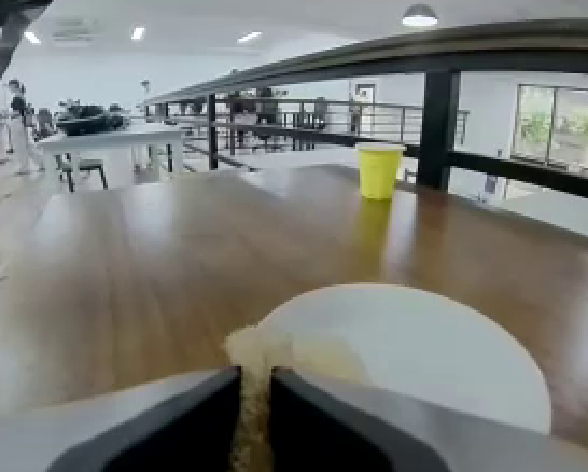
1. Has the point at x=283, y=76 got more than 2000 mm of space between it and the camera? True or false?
False
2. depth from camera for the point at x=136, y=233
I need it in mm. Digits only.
335
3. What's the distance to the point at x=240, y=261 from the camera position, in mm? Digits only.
285
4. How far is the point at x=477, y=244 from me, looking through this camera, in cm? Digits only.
33.0
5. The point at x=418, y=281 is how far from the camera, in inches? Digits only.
10.3
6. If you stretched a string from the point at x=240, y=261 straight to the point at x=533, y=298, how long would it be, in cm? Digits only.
24.6
